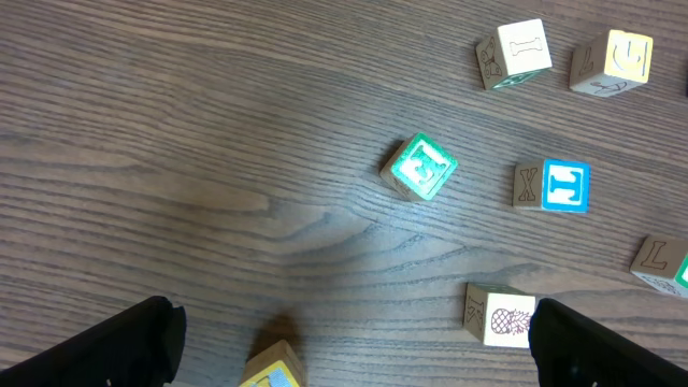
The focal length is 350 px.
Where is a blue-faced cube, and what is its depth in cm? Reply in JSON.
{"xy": [550, 181], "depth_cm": 21.0}
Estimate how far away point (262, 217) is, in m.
0.221
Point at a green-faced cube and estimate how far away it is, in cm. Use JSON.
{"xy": [419, 168], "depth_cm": 20.1}
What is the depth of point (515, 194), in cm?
23.6
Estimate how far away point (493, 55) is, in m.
0.220
